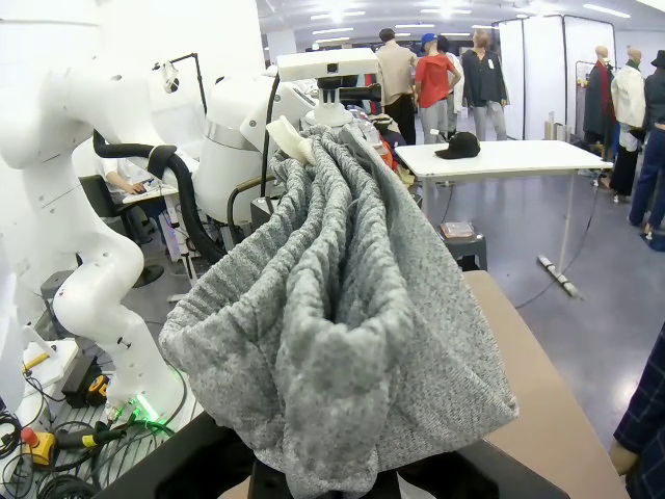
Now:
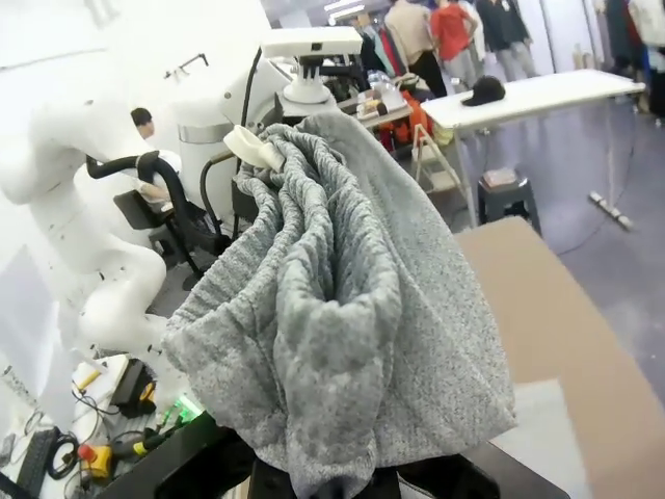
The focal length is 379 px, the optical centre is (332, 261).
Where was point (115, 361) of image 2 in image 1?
[65, 346]
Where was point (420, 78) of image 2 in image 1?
[393, 120]
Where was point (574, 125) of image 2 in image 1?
[532, 189]
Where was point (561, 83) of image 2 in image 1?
[534, 150]
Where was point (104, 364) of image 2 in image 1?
[53, 347]
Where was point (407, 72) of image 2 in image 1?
[382, 112]
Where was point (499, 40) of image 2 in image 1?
[477, 96]
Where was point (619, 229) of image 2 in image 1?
[564, 294]
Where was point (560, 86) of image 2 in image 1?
[532, 153]
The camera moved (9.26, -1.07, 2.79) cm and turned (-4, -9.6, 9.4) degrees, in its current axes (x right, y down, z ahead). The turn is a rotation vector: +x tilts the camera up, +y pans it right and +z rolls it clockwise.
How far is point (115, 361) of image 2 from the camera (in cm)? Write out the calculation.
In image 1: (65, 346)
Lens distortion: too large to triangulate
Depth by eye ~ 102.0 cm
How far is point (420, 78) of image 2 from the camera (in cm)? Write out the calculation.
In image 1: (393, 120)
Lens distortion: too large to triangulate
Depth by eye ~ 345.1 cm
